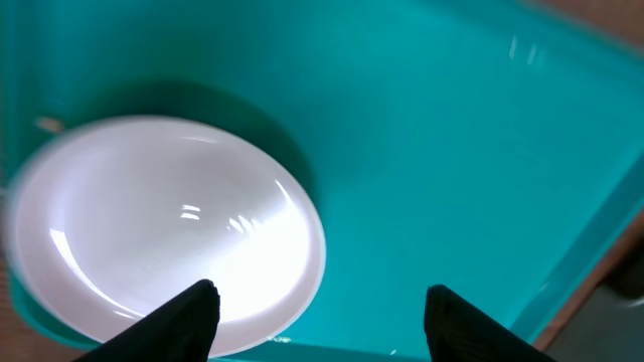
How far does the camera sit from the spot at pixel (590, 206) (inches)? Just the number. 11.2
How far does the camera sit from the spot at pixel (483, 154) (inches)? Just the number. 9.7
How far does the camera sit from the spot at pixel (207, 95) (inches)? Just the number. 7.8
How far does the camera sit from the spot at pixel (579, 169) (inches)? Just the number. 10.5
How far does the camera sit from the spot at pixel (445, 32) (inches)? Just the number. 8.1
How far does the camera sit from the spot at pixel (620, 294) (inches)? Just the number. 11.8
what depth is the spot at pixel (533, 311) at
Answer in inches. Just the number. 12.5
